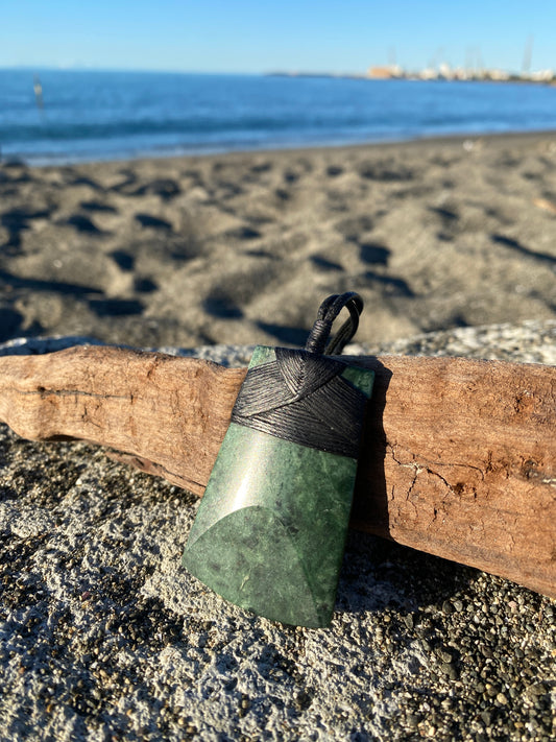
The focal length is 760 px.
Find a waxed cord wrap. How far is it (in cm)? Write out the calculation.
Position in the image: (309, 387)
Edge pixels: (286, 439), (355, 293)
Size in the image = sqrt((355 - 286)^2 + (439 - 293)^2) = 161 px
Physical size: about 3.6 cm
Depth = focal length * physical size / size in the image = 760 * 3.6 / 161 = 17.0 cm
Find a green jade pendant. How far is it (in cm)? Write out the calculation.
Position in the image: (284, 484)
Edge pixels: (256, 613), (328, 300)
Size in the image = sqrt((328 - 256)^2 + (613 - 300)^2) = 321 px
Physical size: about 7.0 cm
Depth = focal length * physical size / size in the image = 760 * 7.0 / 321 = 16.6 cm
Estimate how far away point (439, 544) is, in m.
0.169
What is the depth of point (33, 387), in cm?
21.3
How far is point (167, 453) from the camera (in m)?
0.194
